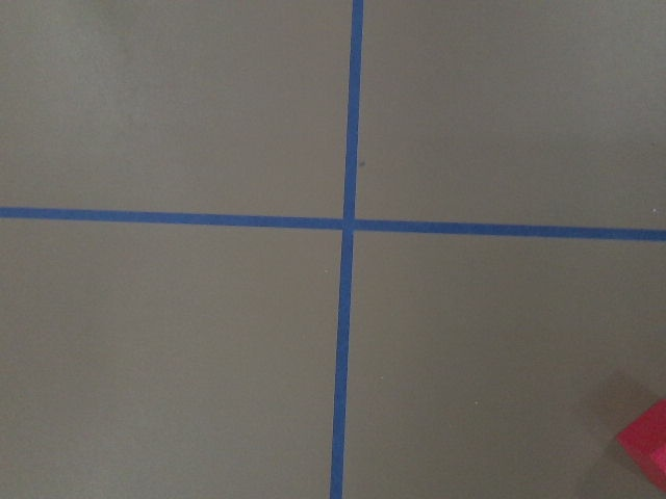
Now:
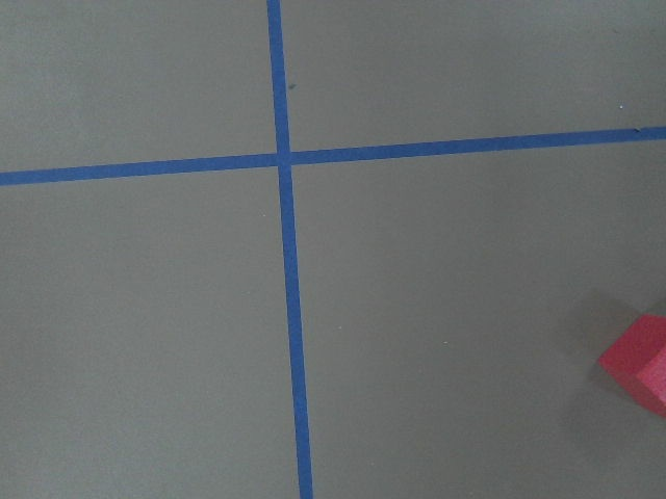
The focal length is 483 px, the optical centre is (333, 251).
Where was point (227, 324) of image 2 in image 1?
[283, 363]
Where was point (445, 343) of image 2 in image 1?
[476, 404]
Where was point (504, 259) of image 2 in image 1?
[536, 334]
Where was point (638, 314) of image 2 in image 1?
[657, 399]
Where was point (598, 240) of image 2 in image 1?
[624, 327]
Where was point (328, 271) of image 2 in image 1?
[376, 327]
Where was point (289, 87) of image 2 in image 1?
[360, 165]
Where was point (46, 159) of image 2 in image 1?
[147, 203]
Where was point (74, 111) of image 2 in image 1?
[176, 166]
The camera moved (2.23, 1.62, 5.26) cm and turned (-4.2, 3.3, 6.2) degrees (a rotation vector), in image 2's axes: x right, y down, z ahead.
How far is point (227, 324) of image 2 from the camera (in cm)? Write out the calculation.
Match in image 1: (283, 363)
Lens distortion: small
Corrected for the turn = (283, 363) rotated by (4.2, -3.3, -6.2) degrees = (266, 333)
Parallax in x = 266 - 227 = 39 px
Pixels from centre = 266 - 333 = -67 px
Depth = (focal length * move right - pixels from centre * move ahead) / parallax = (483 * 2.23 - (-67) * 5.26) / 39 = (1077.09 - (-352.42)) / 39 = 1429.51 / 39 = 36.7 cm
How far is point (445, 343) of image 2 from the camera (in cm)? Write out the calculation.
Match in image 1: (476, 404)
Lens distortion: small
Corrected for the turn = (476, 404) rotated by (4.2, -3.3, -6.2) degrees = (457, 350)
Parallax in x = 457 - 445 = 12 px
Pixels from centre = 457 - 333 = 124 px
Depth = (focal length * move right - pixels from centre * move ahead) / parallax = (483 * 2.23 - 124 * 5.26) / 12 = (1077.09 - 652.24) / 12 = 424.85 / 12 = 35.4 cm
